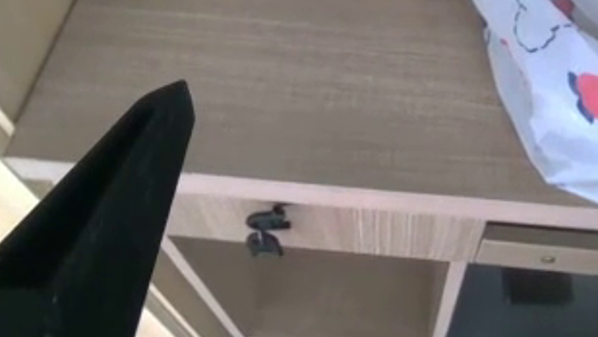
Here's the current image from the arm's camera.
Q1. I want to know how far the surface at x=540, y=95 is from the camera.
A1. Roughly 0.333 m from the viewpoint.

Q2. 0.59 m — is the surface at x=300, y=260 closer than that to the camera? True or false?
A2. false

